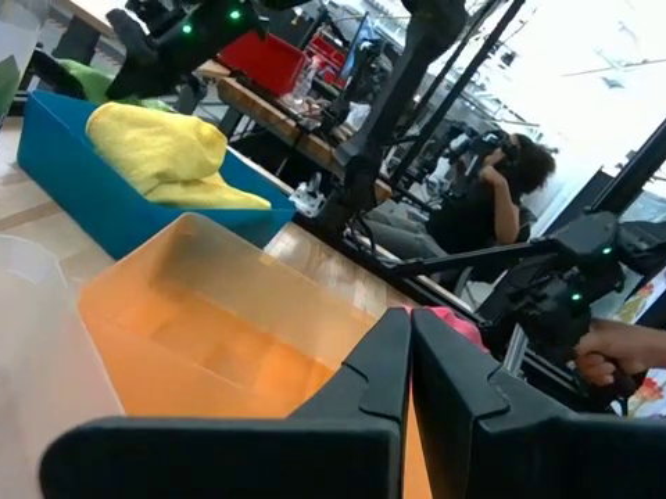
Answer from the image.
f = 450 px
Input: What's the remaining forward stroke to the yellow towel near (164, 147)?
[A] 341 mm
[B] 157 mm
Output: A
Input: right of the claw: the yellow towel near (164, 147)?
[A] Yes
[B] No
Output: B
